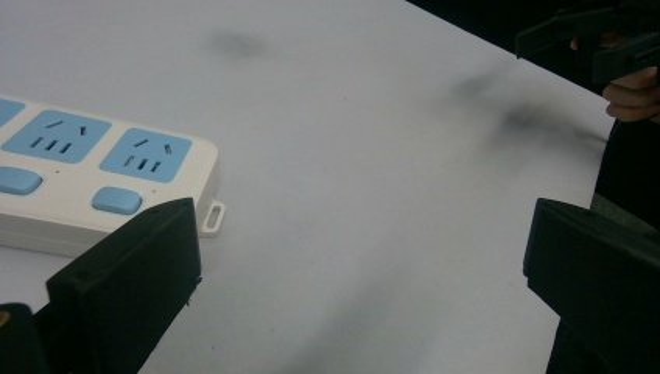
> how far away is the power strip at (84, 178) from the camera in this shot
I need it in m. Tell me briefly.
Measured from the camera, the power strip at (84, 178) is 0.151 metres away.
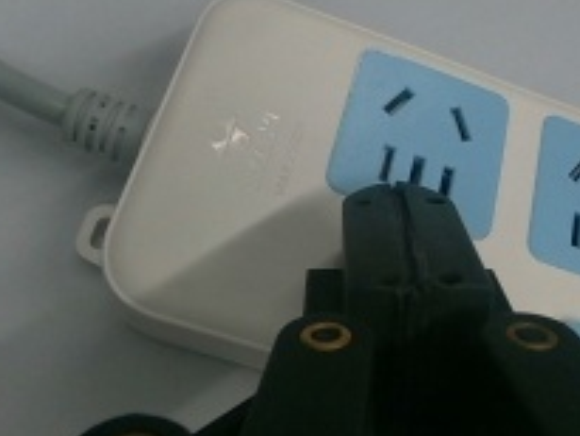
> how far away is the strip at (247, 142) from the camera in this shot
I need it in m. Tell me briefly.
Measured from the camera, the strip at (247, 142) is 0.114 metres away.
